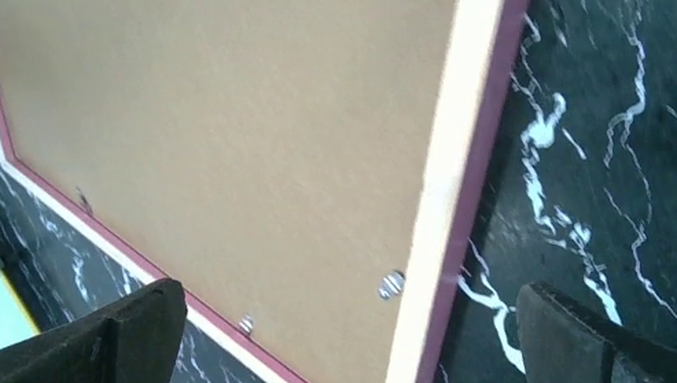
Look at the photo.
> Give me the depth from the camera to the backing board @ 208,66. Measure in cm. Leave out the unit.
31.6
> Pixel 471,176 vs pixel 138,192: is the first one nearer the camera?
yes
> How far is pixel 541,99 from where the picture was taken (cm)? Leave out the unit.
20.1
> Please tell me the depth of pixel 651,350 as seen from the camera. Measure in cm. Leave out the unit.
9.1
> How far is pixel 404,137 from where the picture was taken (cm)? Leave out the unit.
24.4
